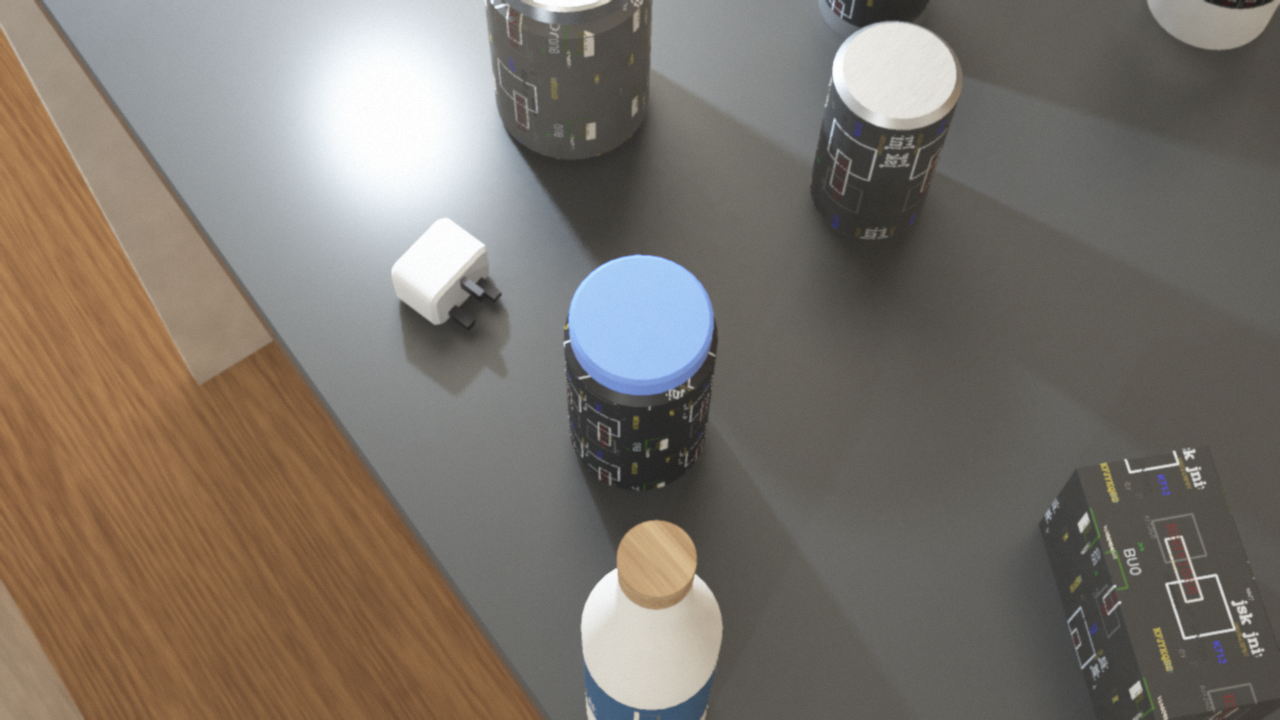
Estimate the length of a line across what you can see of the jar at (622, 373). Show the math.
Physical span ≈ 6.9 cm
Opposite edges: (566, 373), (713, 373)
Apparent span = 713 - 566 = 147 px
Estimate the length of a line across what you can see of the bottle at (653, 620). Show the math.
Physical span ≈ 5.8 cm
Opposite edges: (582, 620), (721, 620)
Apparent span = 721 - 582 = 139 px
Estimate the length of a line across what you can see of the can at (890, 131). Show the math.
Physical span ≈ 6.4 cm
Opposite edges: (823, 115), (943, 145)
Apparent span = sqrt((943 - 823)^2 + (145 - 115)^2) = 124 px
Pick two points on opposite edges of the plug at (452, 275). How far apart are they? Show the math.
Physical span ≈ 4.9 cm
Opposite edges: (419, 311), (482, 244)
Apparent span = sqrt((482 - 419)^2 + (311 - 244)^2) = 92 px
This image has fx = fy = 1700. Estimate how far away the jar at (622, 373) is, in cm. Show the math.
Depth = focal length * physical span / apparent span = 1700 * 6.9 / 147 = 79.8 cm
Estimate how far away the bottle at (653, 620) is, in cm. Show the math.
Depth = focal length * physical span / apparent span = 1700 * 5.8 / 139 = 70.9 cm
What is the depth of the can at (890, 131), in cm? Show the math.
Depth = focal length * physical span / apparent span = 1700 * 6.4 / 124 = 87.7 cm
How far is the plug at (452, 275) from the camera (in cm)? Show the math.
Depth = focal length * physical span / apparent span = 1700 * 4.9 / 92 = 90.5 cm
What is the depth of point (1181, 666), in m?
0.775
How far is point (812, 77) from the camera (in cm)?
100.7
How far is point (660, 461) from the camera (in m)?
0.856
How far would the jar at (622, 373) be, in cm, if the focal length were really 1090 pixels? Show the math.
Depth = focal length * physical span / apparent span = 1090 * 6.9 / 147 = 51.2 cm
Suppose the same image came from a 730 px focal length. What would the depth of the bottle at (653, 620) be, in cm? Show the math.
Depth = focal length * physical span / apparent span = 730 * 5.8 / 139 = 30.5 cm
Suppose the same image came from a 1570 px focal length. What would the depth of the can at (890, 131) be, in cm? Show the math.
Depth = focal length * physical span / apparent span = 1570 * 6.4 / 124 = 81.0 cm
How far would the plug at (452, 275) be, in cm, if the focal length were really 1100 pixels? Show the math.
Depth = focal length * physical span / apparent span = 1100 * 4.9 / 92 = 58.6 cm
